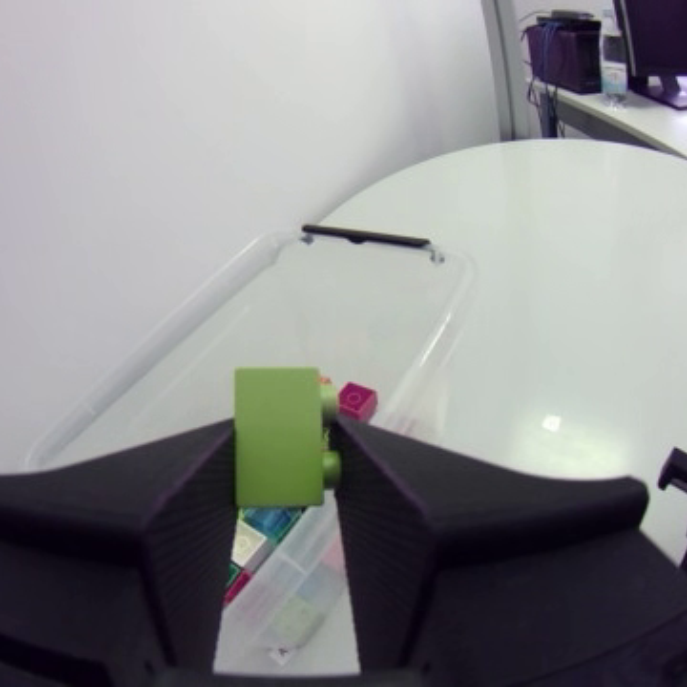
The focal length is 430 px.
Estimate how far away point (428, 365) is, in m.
0.207
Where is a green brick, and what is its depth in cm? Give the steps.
Location: (277, 436)
Edges: (284, 368), (287, 509)
Size in the image = sqrt((287 - 284)**2 + (509 - 368)**2) = 141 px
Actual size ~ 3.2 cm
Depth = focal length * actual size / size in the image = 430 * 3.2 / 141 = 9.8 cm
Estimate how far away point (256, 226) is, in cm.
66.0
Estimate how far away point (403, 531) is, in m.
0.050
